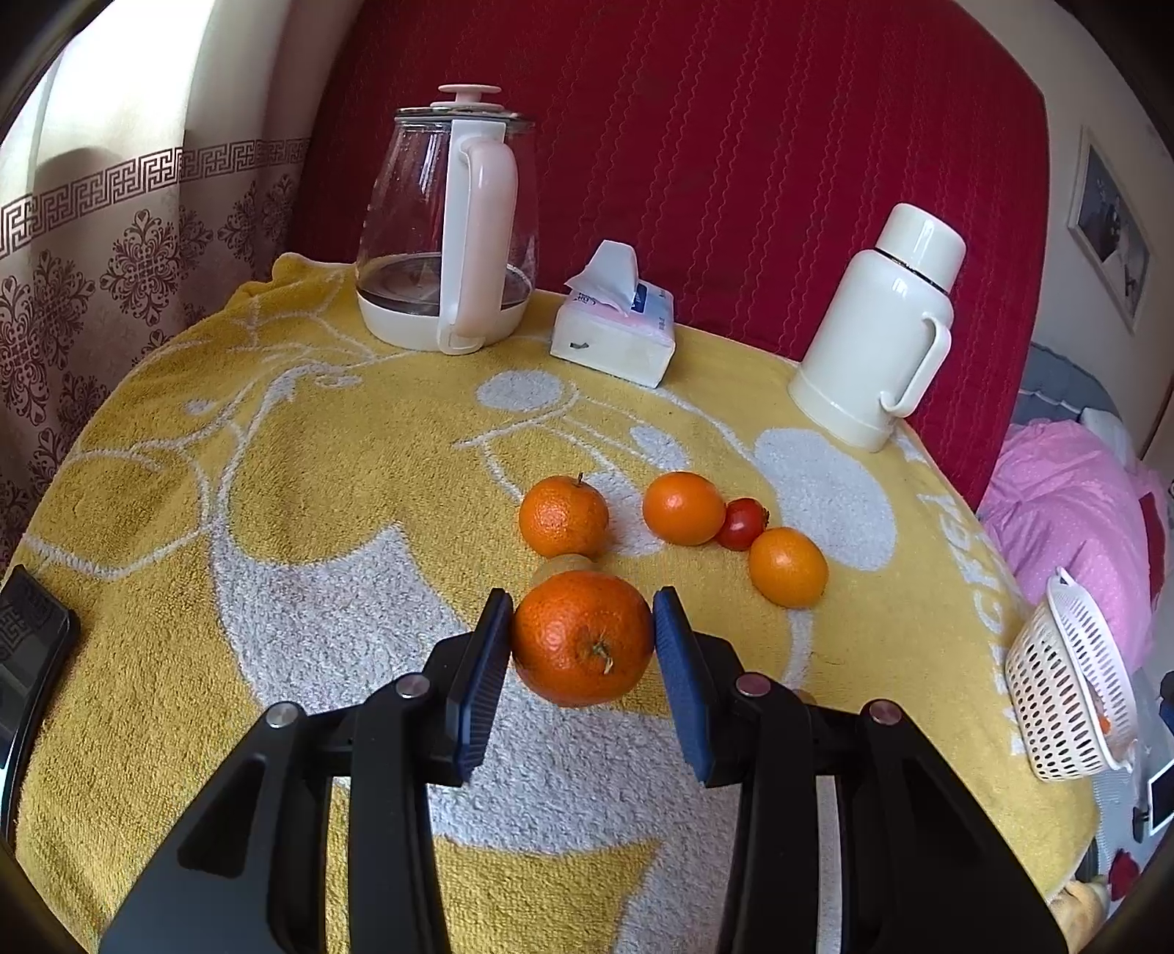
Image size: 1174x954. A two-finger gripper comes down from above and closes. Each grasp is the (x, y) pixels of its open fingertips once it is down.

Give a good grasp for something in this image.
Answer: [[707, 553], [842, 605]]

